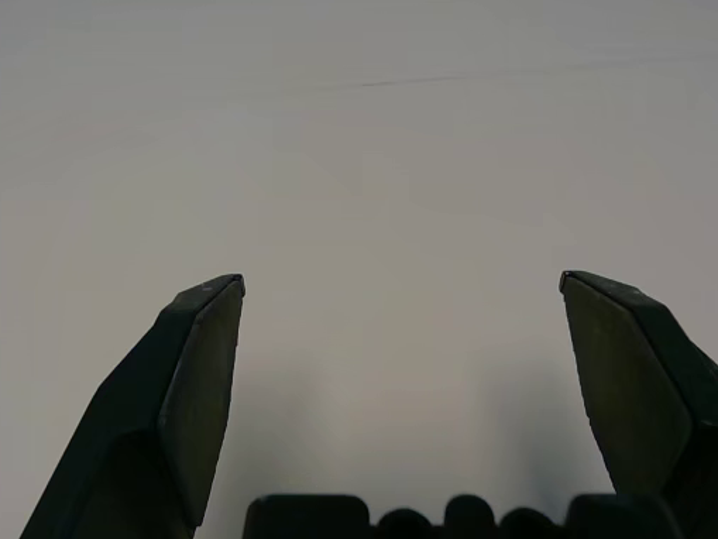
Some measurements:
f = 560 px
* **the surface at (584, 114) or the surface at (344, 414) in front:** The surface at (344, 414).
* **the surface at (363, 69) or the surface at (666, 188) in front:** The surface at (666, 188).
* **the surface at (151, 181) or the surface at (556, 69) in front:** The surface at (151, 181).
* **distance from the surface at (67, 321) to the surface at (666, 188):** 24 cm.
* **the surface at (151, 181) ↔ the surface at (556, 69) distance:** 22 cm.
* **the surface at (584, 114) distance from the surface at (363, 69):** 12 cm.
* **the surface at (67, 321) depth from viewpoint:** 19 cm.
